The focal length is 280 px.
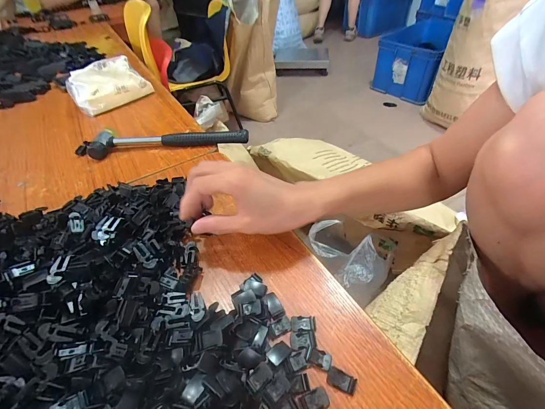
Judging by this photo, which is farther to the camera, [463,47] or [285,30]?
[285,30]

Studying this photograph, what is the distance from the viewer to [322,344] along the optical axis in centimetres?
22.3

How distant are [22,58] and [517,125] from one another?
3.583 feet

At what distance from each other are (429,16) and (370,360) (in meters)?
2.776

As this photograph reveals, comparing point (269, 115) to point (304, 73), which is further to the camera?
point (304, 73)

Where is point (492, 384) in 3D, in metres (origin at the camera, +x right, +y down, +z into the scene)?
(0.237, 0.194, 0.300)

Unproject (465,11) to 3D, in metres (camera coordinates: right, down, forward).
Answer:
(0.824, -0.821, 1.188)

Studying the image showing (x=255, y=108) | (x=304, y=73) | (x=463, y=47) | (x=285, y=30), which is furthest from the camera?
(x=285, y=30)

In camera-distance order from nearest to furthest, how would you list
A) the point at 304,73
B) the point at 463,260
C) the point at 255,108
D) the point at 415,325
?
the point at 415,325, the point at 463,260, the point at 255,108, the point at 304,73

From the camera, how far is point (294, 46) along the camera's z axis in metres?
2.563

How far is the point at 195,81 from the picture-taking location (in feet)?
4.436

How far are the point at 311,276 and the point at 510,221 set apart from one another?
0.543 feet

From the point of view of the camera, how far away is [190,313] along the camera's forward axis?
0.778ft

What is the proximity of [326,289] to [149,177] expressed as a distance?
282 millimetres

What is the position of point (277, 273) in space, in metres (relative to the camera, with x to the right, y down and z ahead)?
(0.005, 0.067, 0.271)

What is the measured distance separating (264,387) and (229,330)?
0.049 meters

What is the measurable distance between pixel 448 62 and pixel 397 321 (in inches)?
58.55

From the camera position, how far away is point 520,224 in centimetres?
21.1

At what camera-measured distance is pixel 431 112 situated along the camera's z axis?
1523 mm

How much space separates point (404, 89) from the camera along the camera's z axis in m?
1.764

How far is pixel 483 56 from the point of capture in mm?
1197

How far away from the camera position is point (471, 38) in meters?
1.192

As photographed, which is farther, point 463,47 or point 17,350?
point 463,47
